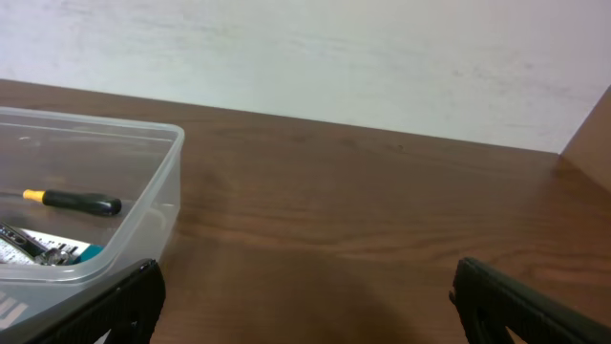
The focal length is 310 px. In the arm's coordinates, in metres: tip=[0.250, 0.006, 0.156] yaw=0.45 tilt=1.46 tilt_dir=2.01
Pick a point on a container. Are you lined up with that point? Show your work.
Container: pixel (74, 153)
Going straight down, the gripper lands: below the picture
Gap right in the picture ≈ -0.231 m
Gap up in the picture ≈ 0.218 m
Picture right, in the arm's axes = (cos(yaw), sin(yaw)) = (cos(0.45), sin(0.45)) = (0.900, 0.435)
Picture up, in the arm's axes = (-sin(yaw), cos(yaw)) = (-0.435, 0.900)
Move = gap right × picture right + gap up × picture up = -0.231 × (0.900, 0.435) + 0.218 × (-0.435, 0.900) = (-0.303, 0.096) m
Target = tip + move = (0.250, 0.006) + (-0.303, 0.096) = (-0.053, 0.102) m
Length of the move = √((-0.303)² + 0.096²) = 0.318 m
Lined up (within 0.02 m)? 0.318 ≥ 0.02, so no
